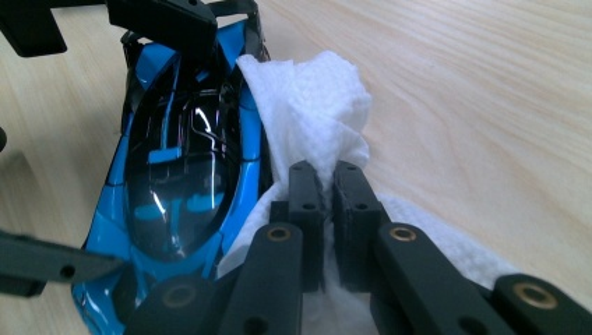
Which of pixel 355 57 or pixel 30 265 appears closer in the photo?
pixel 30 265

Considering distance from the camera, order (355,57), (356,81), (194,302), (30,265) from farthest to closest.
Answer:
(355,57)
(356,81)
(30,265)
(194,302)

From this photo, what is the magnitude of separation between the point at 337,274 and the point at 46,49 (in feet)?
0.476

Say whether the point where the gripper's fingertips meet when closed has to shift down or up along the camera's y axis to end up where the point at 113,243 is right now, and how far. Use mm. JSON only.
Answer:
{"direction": "down", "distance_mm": 19}

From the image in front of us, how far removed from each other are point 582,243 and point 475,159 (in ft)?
0.128

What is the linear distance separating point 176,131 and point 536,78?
144 mm

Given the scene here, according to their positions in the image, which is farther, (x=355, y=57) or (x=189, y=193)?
(x=355, y=57)

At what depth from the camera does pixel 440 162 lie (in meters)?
0.115

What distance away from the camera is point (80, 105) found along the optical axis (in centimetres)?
18.4

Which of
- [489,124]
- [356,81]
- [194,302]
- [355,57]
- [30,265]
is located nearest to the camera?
[194,302]

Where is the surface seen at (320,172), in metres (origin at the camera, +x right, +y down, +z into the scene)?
(0.007, 0.001, 0.084)

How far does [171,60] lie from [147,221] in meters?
0.070

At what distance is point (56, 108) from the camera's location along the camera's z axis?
0.188 metres

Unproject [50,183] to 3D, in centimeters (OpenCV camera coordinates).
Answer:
(-12.7, 0.9, 15.6)

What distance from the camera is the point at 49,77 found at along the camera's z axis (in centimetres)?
20.8

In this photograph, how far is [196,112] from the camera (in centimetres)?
11.1

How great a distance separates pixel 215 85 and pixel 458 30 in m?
0.120

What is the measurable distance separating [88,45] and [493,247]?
27.1 centimetres

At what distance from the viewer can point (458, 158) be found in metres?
0.114

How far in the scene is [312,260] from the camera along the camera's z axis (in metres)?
0.070

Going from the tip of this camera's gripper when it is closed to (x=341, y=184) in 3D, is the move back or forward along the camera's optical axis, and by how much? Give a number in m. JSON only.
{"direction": "back", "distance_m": 0.035}

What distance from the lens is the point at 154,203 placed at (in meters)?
0.102

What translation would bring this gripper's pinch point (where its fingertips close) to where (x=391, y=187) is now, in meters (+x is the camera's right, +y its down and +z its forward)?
(0.027, 0.001, 0.002)

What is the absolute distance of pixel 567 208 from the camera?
0.320 ft

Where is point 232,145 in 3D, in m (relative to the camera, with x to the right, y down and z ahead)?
(-0.021, -0.007, 0.104)

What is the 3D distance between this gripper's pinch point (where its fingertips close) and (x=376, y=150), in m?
0.030

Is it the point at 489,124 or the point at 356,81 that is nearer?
the point at 356,81
